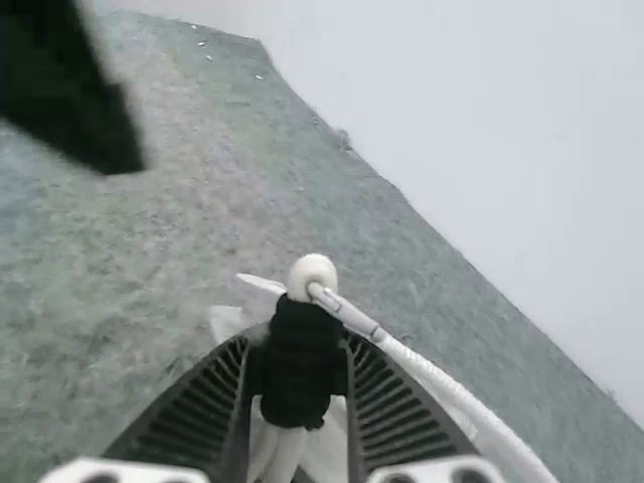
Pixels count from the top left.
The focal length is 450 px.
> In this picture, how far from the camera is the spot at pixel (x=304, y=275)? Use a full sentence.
The camera's distance to the spot at pixel (x=304, y=275) comes out to 127 mm.
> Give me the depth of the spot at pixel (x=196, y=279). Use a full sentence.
From the lens, the spot at pixel (x=196, y=279) is about 285 mm away.
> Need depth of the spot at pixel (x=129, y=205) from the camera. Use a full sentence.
The spot at pixel (x=129, y=205) is at a depth of 305 mm.
